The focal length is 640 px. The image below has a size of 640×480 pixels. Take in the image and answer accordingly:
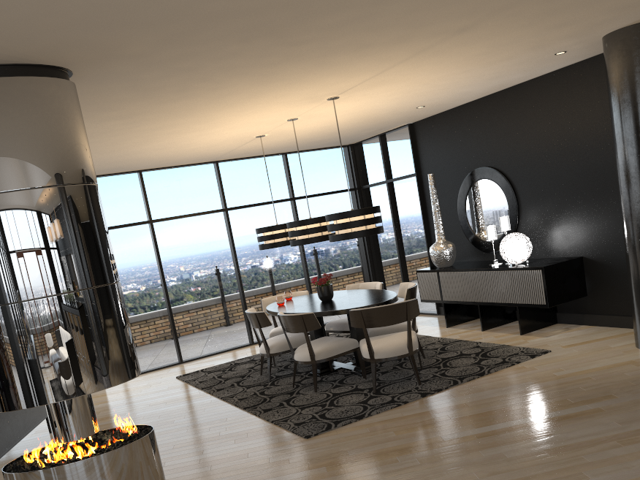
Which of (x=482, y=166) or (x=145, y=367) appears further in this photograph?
(x=145, y=367)

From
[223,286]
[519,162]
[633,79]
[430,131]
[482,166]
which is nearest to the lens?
[633,79]

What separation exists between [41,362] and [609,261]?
217 inches

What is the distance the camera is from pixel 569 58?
21.0 feet

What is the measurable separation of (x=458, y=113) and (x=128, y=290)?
4953mm

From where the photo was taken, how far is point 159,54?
12.9ft

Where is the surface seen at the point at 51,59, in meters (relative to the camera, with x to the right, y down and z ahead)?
(-1.45, -0.97, 3.67)

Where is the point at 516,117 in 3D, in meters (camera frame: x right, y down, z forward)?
(2.23, -1.38, 7.49)

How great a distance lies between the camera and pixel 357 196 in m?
10.5

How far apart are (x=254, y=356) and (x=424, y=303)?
2726 mm

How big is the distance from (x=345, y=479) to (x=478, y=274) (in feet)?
13.5

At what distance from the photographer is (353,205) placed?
10.5 m

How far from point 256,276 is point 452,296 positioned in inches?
123

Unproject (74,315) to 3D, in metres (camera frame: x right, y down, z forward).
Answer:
(-1.39, 0.43, 3.66)

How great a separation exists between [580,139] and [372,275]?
4.46 m

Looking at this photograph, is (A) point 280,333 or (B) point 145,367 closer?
(A) point 280,333

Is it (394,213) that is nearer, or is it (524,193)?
(524,193)

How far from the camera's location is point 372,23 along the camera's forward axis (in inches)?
160

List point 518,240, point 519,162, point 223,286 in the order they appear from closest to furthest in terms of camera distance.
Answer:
point 518,240
point 519,162
point 223,286

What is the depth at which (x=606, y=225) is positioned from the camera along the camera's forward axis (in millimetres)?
6623

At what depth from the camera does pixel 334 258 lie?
1034 centimetres

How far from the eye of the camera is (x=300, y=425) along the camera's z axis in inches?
204

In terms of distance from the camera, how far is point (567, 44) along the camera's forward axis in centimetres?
572
